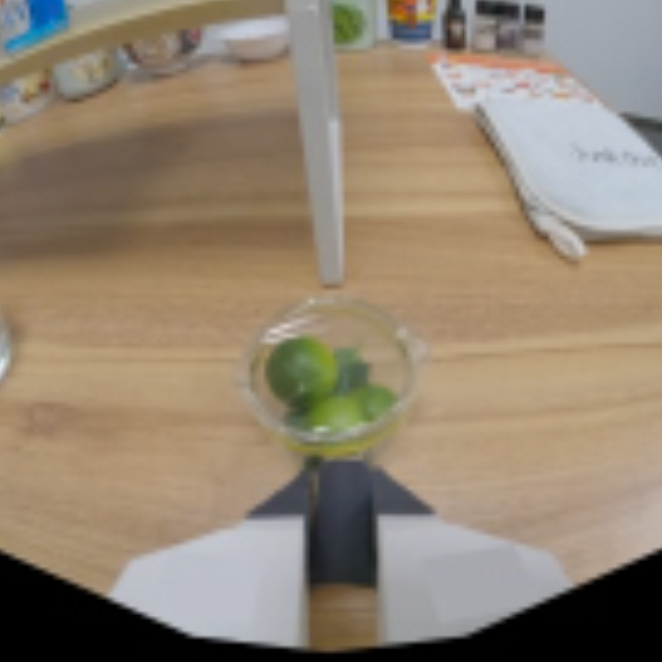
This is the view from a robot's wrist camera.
viewer distance to the wooden table at (590, 389): 7.3 in
distance to the spot at (497, 115) minus distance to the thin white upright pole at (306, 12): 7.7 in
nearer the camera, the spot at (134, 144) or the spot at (556, 228): the spot at (556, 228)
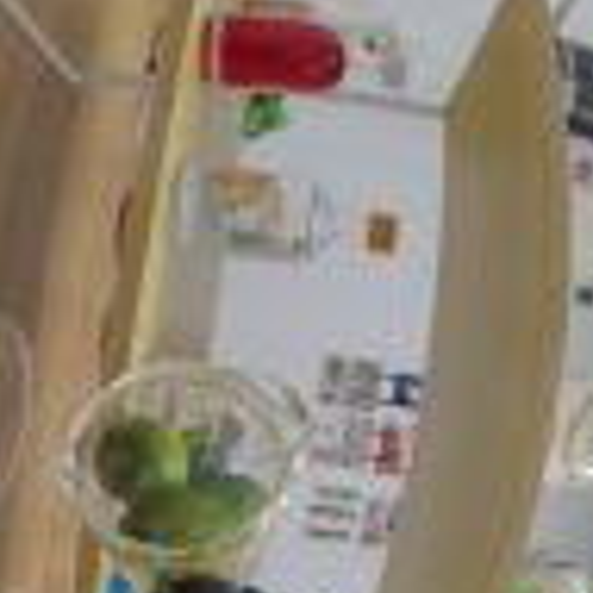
viewer distance to the red bottle at (277, 46): 9.4 in
distance to the spot at (308, 84) minus distance to the spot at (152, 146): 1.7 in
nearer the camera, the spot at (471, 390) or the spot at (302, 21): the spot at (302, 21)
